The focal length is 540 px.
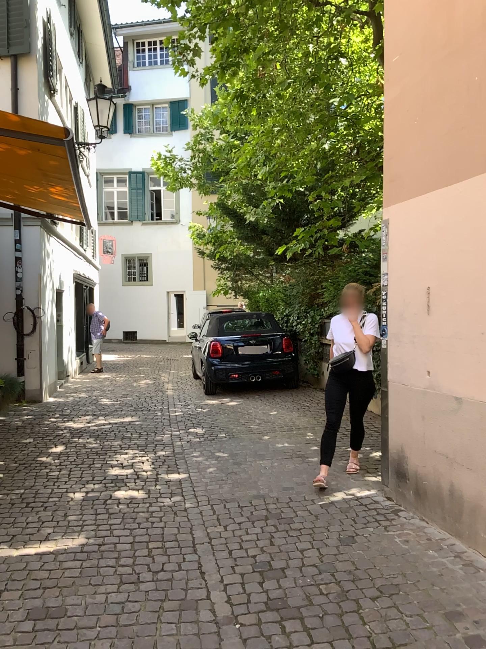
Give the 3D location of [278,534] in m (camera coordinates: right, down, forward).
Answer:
(0.22, 1.35, 3.44)

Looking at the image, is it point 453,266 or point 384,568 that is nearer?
point 384,568

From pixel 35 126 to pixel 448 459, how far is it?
3.58 m

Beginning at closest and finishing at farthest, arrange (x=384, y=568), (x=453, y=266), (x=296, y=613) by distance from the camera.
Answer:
(x=296, y=613) < (x=384, y=568) < (x=453, y=266)

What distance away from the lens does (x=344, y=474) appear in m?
4.53

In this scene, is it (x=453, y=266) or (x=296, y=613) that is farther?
(x=453, y=266)

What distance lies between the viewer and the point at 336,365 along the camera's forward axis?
4461 mm

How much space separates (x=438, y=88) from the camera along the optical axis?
3.40m

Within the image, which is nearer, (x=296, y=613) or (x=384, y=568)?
(x=296, y=613)

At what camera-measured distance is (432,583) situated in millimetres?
2791

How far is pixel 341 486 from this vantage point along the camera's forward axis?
4.27m

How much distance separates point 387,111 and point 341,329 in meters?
1.71

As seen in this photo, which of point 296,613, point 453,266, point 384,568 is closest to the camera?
point 296,613

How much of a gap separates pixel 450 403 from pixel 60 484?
3.12 m

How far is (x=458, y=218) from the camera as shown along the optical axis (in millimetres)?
3232

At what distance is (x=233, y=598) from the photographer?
8.94ft

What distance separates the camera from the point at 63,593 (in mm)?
2758

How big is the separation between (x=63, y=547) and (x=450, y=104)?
3564 millimetres

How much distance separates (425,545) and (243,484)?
1.63 meters

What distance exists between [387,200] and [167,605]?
305 cm

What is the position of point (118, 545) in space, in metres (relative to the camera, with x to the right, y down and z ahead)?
(-0.77, 1.36, 3.32)

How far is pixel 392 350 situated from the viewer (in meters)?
3.96

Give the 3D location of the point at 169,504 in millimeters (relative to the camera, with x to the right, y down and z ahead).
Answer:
(-552, 1346, 4008)
